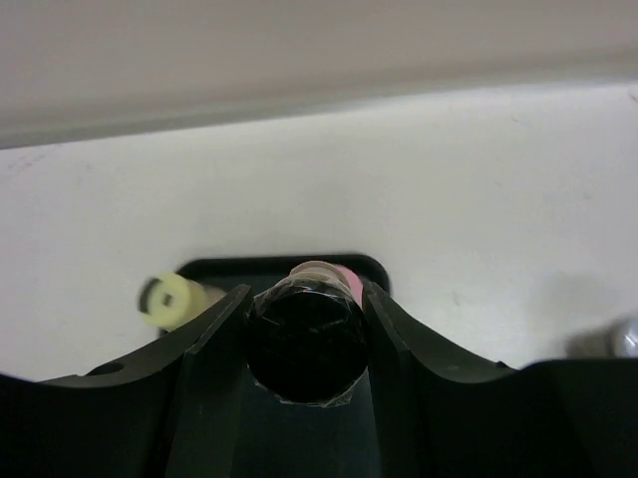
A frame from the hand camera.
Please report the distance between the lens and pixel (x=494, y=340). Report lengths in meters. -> 0.374 m.
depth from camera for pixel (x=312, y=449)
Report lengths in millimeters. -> 366 mm.
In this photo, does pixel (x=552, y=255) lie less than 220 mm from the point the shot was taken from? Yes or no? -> No.
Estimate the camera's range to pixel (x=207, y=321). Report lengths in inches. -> 4.1 in.
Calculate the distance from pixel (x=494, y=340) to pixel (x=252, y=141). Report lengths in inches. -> 14.2 in.
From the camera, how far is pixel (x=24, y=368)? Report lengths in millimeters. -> 443 mm.
